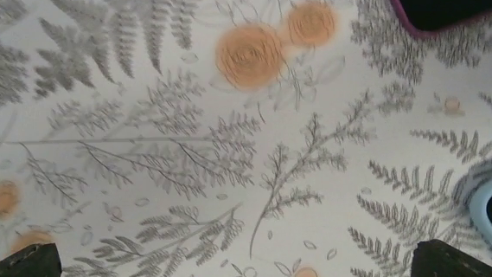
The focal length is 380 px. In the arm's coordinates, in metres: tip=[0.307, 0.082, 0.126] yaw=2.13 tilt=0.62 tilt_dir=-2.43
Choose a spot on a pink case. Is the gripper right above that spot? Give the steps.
Pink case: pixel (423, 34)
Going straight down, the gripper lands at: (259, 226)
Gap right in the picture ~ 0.094 m
Gap up in the picture ~ 0.104 m
Picture right, in the arm's axes = (cos(yaw), sin(yaw)) = (cos(2.13), sin(2.13)) = (-0.531, 0.848)
Picture up, in the arm's axes = (-sin(yaw), cos(yaw)) = (-0.848, -0.531)
Move = gap right * picture right + gap up * picture up = 0.094 * (-0.531, 0.848) + 0.104 * (-0.848, -0.531) = (-0.138, 0.024) m
Target = tip + move = (0.307, 0.082) + (-0.138, 0.024) = (0.169, 0.106) m
Distance to move = sqrt((-0.138)**2 + 0.024**2) = 0.140 m
Lined up (within 0.02 m)? 0.140 >= 0.02, so no
